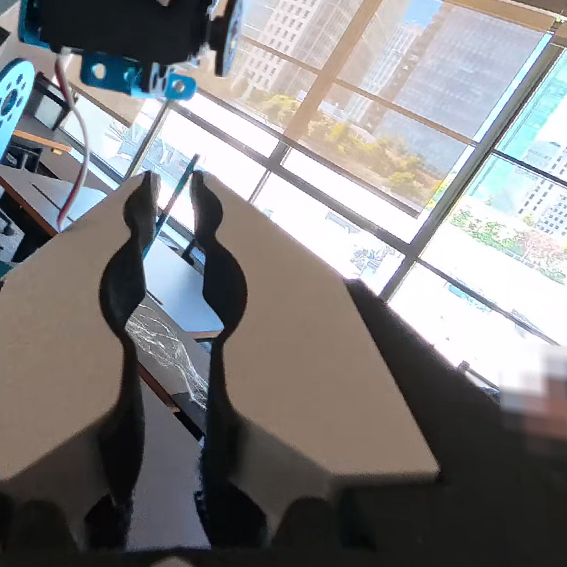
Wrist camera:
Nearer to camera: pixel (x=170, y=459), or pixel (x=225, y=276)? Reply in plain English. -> The nearer one is pixel (x=225, y=276).
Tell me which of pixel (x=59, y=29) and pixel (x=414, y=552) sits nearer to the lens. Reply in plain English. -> Pixel (x=414, y=552) is closer.
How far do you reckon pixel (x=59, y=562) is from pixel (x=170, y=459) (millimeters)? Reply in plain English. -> About 507mm, straight-line.
